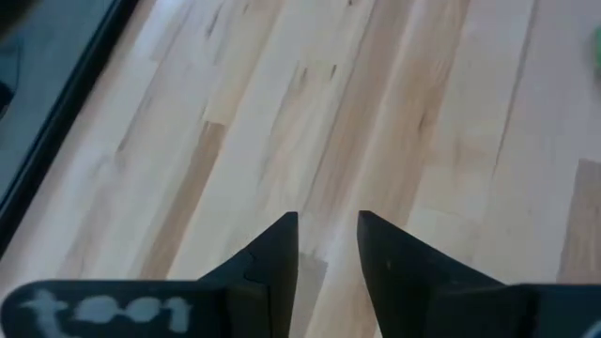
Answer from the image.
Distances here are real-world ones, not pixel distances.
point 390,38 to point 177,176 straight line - 23.1 cm
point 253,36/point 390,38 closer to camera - point 390,38
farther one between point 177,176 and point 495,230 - point 177,176
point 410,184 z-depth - 21.9 cm
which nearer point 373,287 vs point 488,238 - point 373,287
